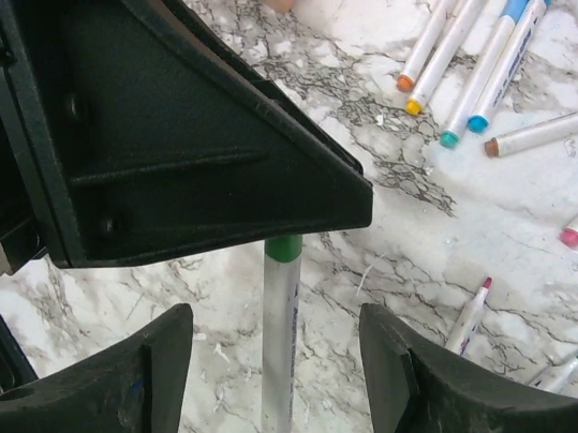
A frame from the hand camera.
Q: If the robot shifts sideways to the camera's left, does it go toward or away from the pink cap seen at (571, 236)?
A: away from
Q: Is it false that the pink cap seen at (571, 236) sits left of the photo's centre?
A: yes
